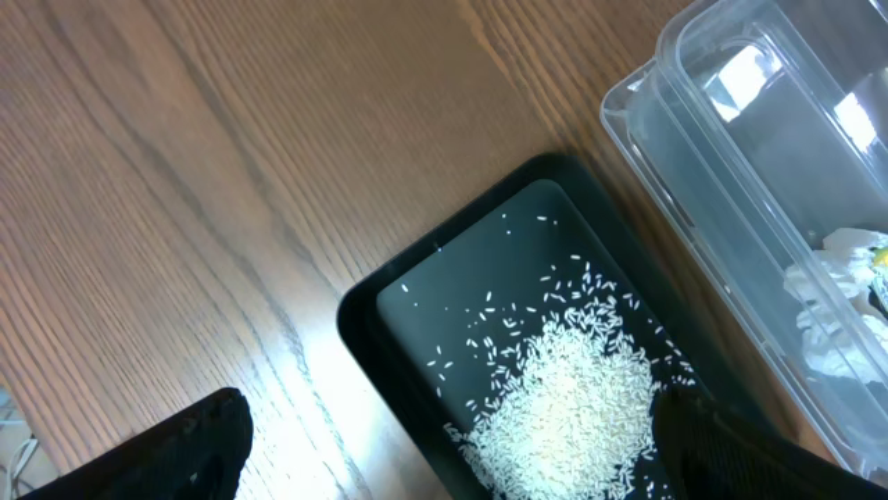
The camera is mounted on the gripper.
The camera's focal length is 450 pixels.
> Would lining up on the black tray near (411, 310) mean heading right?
no
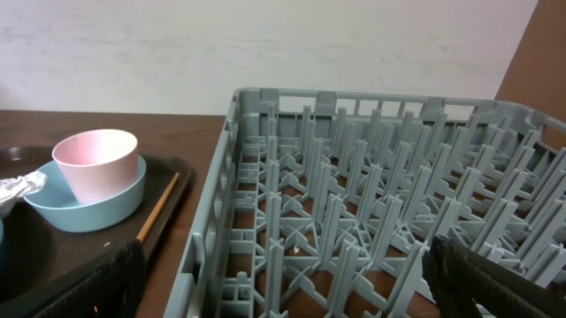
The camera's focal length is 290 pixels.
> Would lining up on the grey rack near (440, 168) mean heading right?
yes
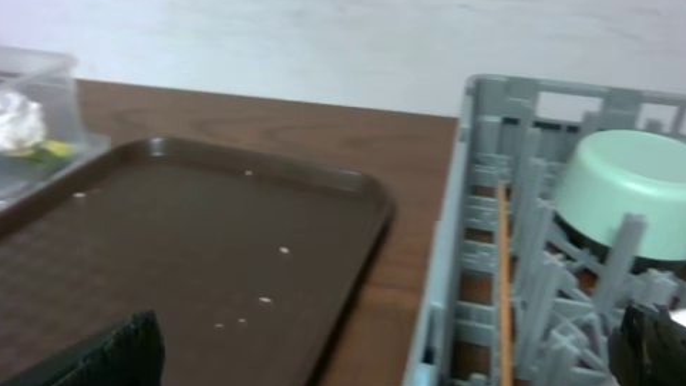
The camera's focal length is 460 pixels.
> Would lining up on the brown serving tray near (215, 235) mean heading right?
no
